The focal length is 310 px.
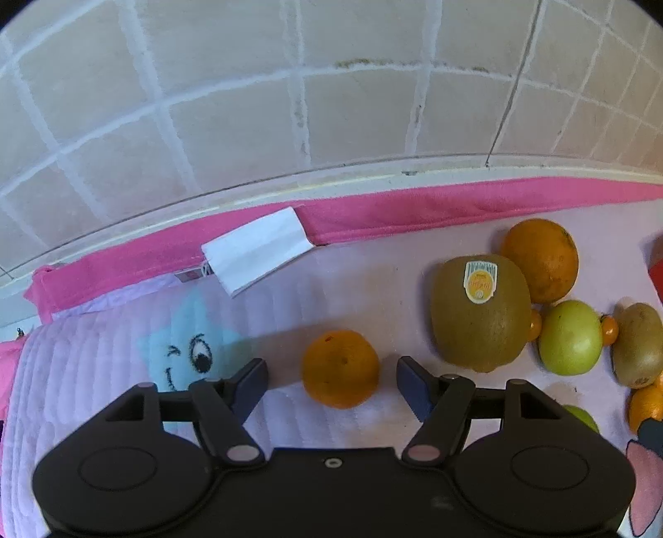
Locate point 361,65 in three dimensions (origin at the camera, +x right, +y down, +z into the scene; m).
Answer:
(0.015, -0.122, 0.137)

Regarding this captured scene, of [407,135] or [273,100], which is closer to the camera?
[273,100]

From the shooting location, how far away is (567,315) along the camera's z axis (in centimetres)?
14.9

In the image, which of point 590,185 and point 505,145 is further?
point 590,185

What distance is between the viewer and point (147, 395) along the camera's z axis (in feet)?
0.259

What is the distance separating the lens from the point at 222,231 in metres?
0.181

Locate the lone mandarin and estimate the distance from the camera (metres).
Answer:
(340, 368), 0.141 metres

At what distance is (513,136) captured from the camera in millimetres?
198

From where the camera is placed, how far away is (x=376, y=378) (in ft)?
0.494

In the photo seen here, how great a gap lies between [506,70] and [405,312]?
0.585ft

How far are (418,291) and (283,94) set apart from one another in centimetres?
14.1

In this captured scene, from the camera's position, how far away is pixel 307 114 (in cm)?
15.9

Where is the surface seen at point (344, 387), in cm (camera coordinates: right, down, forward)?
(0.4, 4.6, 14.1)

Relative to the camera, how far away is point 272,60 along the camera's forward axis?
0.407 feet

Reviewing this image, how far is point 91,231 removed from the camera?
0.586 feet

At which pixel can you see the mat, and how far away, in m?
(365, 269), 0.195 m

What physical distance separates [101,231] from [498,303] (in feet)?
0.867

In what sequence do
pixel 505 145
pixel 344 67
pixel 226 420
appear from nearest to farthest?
1. pixel 226 420
2. pixel 344 67
3. pixel 505 145

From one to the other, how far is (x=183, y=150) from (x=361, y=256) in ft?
0.430
